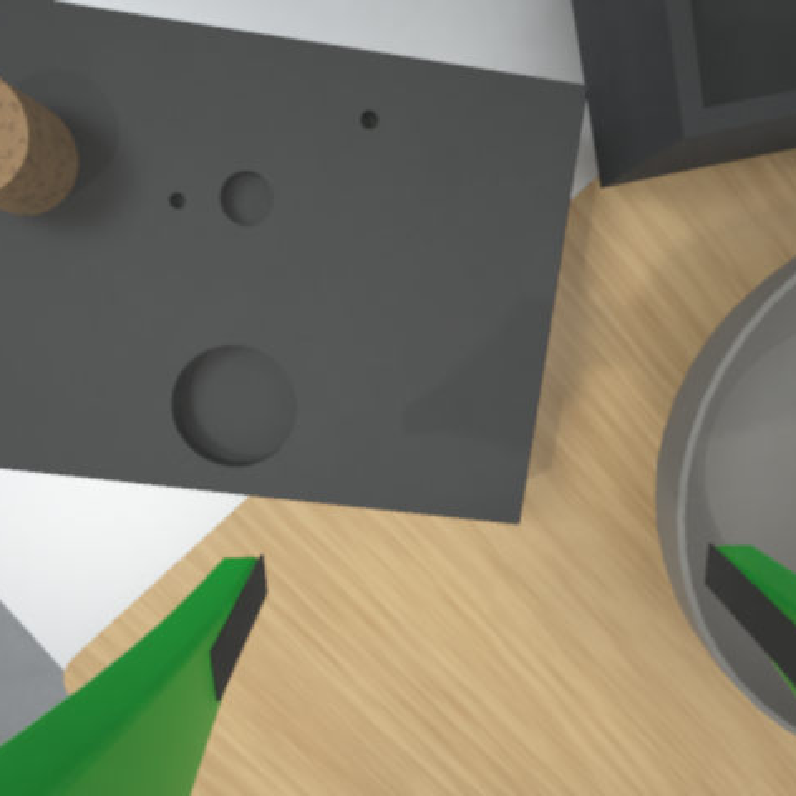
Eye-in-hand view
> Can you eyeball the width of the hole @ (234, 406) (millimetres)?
35 mm
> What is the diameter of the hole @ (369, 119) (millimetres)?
5 mm
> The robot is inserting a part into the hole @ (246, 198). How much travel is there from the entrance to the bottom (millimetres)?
4 mm
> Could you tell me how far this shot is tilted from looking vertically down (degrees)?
8°
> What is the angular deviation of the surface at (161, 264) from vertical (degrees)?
90°
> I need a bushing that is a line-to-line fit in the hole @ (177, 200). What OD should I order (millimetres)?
4 mm
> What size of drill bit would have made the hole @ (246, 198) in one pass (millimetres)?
14 mm
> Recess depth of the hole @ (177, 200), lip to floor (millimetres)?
3 mm
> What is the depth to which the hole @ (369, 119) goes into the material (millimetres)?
5 mm
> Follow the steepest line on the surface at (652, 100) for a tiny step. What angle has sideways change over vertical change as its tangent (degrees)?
0°
